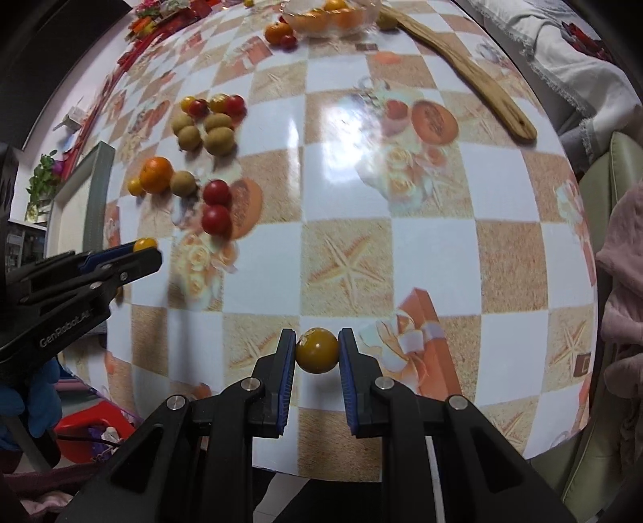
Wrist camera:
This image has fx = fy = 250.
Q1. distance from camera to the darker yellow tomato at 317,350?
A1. approximately 11 centimetres

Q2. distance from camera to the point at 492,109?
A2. approximately 15 centimetres

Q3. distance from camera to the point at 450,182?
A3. approximately 15 centimetres

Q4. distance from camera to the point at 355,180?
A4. approximately 17 centimetres

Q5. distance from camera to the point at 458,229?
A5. approximately 15 centimetres

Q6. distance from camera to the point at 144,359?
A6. approximately 20 centimetres

